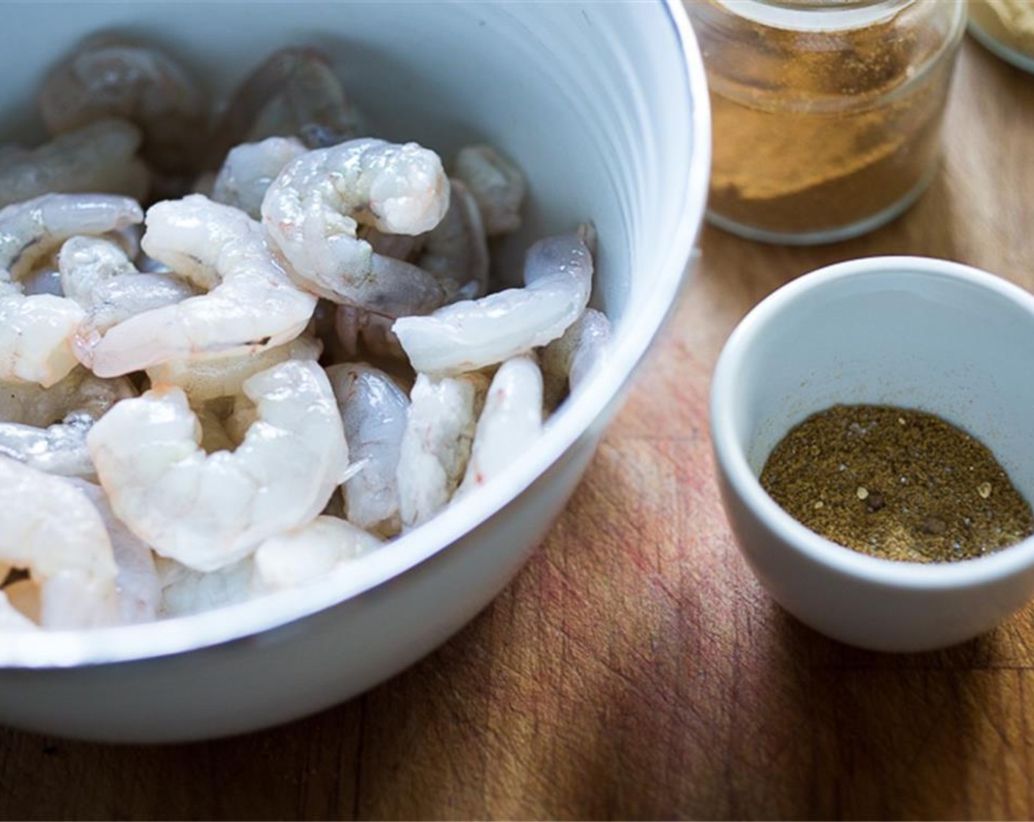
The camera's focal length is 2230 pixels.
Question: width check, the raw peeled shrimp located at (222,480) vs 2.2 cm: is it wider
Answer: Yep

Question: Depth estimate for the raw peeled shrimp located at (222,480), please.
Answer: Around 44.6 cm

